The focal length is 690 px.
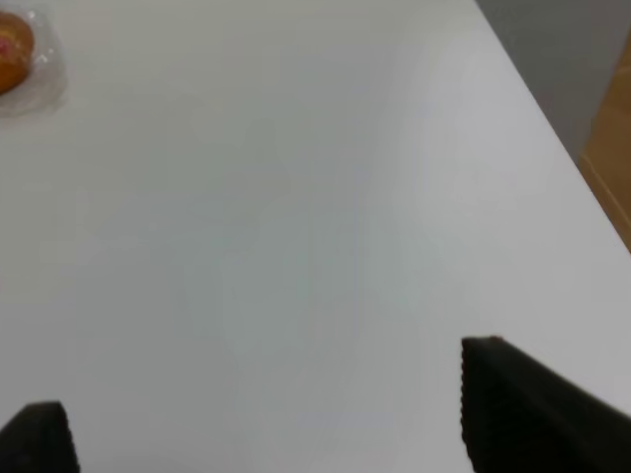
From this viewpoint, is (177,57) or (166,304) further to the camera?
(177,57)

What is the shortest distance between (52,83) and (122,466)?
1.048ft

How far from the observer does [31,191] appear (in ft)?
1.510

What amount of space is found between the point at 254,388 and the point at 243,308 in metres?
0.051

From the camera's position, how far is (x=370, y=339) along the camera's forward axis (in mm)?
374

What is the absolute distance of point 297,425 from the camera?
34.4 centimetres

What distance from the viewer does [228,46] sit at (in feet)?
1.803

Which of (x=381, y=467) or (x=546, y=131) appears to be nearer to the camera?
(x=381, y=467)

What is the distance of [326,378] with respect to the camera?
0.360 meters

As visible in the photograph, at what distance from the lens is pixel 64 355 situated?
37.5 cm

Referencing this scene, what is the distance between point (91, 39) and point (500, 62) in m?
0.323

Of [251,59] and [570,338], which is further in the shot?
[251,59]

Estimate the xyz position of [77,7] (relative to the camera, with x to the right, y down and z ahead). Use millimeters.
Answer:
(-203, -196, 595)

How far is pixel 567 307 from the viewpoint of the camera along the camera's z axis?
38.1 cm

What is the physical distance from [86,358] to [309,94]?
24.7 centimetres

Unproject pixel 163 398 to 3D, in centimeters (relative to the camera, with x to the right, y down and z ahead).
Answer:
(-7.9, 8.4, 35.7)

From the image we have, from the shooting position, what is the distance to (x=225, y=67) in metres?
0.533

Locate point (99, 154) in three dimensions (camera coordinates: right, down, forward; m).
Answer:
(-0.150, -0.057, 0.480)

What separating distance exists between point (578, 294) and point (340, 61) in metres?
0.252

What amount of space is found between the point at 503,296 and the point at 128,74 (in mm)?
328

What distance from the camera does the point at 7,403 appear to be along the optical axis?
0.360 meters
